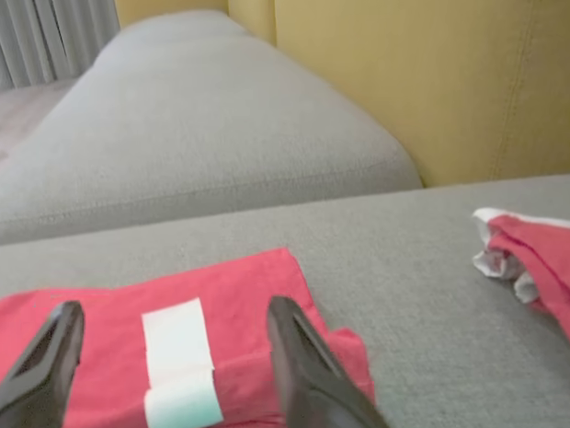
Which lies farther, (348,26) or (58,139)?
(348,26)

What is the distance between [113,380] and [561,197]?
1.101 feet

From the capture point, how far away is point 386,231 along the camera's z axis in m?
0.32

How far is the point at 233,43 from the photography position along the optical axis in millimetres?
1216

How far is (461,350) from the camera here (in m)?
0.21

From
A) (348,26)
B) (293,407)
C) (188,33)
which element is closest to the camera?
(293,407)

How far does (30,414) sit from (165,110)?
64.2 cm

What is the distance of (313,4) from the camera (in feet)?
3.38

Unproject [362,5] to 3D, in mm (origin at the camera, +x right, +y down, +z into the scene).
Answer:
(107, -306, 763)

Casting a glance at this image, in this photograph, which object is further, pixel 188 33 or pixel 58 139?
pixel 188 33

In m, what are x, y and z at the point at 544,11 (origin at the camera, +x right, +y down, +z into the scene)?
(0.212, -0.167, 0.461)

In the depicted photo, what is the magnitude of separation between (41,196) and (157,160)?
143 mm

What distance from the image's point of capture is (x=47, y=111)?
2.38m

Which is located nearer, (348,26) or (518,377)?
(518,377)

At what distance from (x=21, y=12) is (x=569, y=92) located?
3473 millimetres

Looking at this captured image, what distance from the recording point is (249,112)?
25.12 inches

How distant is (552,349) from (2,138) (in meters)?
2.33

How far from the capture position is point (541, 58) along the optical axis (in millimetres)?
476

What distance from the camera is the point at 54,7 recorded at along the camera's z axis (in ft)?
9.93

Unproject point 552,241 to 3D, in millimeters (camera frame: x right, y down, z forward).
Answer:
(110, 13, 220)

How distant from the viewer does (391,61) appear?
0.67 meters

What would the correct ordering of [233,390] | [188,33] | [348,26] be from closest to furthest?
[233,390]
[348,26]
[188,33]

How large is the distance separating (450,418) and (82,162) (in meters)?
0.49
